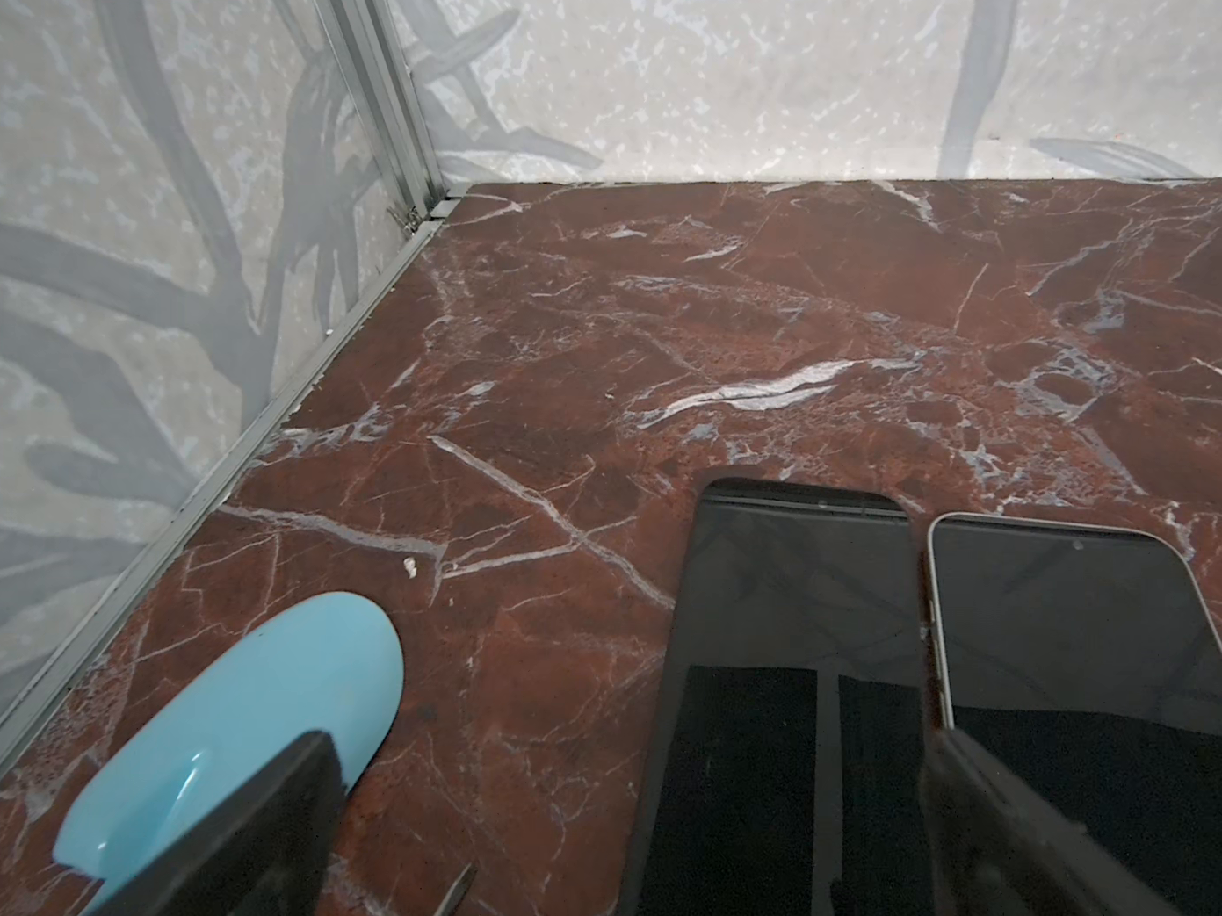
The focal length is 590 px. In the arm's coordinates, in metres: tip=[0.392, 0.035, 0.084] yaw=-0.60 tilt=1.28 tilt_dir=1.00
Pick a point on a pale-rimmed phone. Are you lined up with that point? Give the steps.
Pale-rimmed phone: pixel (1089, 688)
Spot straight below the gripper: (659, 871)
Gap right in the image ≈ 0.117 m
Gap up in the image ≈ 0.035 m
Image right, in the arm's axes = (cos(yaw), sin(yaw)) = (cos(-0.60), sin(-0.60)) = (0.825, -0.565)
Image up, in the arm's axes = (-sin(yaw), cos(yaw)) = (0.565, 0.825)
Move = gap right × image right + gap up × image up = 0.117 × (0.825, -0.565) + 0.035 × (0.565, 0.825) = (0.116, -0.037) m
Goal = tip + move = (0.392, 0.035) + (0.116, -0.037) = (0.508, -0.002) m
Distance to move = √(0.116² + (-0.037)²) = 0.122 m
Lined up (within 0.02 m)? 0.122 ≥ 0.02, so no
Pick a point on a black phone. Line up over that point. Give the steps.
Black phone: pixel (786, 705)
Spot straight below the gripper: (659, 871)
Gap right in the image ≈ 0.036 m
Gap up in the image ≈ 0.034 m
Image right, in the arm's axes = (cos(yaw), sin(yaw)) = (cos(-0.60), sin(-0.60)) = (0.825, -0.565)
Image up, in the arm's axes = (-sin(yaw), cos(yaw)) = (0.565, 0.825)
Move = gap right × image right + gap up × image up = 0.036 × (0.825, -0.565) + 0.034 × (0.565, 0.825) = (0.049, 0.008) m
Goal = tip + move = (0.392, 0.035) + (0.049, 0.008) = (0.441, 0.043) m
Distance to move = √(0.049² + 0.008²) = 0.050 m
Lined up to begin with (within 0.02 m)? 0.050 ≥ 0.02, so no
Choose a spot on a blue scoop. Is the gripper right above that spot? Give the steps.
Blue scoop: pixel (250, 705)
Spot straight below the gripper: (659, 871)
Gap right in the image ≈ -0.121 m
Gap up in the image ≈ 0.040 m
Image right, in the arm's axes = (cos(yaw), sin(yaw)) = (cos(-0.60), sin(-0.60)) = (0.825, -0.565)
Image up, in the arm's axes = (-sin(yaw), cos(yaw)) = (0.565, 0.825)
Move = gap right × image right + gap up × image up = -0.121 × (0.825, -0.565) + 0.040 × (0.565, 0.825) = (-0.077, 0.101) m
Goal = tip + move = (0.392, 0.035) + (-0.077, 0.101) = (0.315, 0.136) m
Distance to move = √((-0.077)² + 0.101²) = 0.127 m
Lined up (within 0.02 m)? 0.127 ≥ 0.02, so no
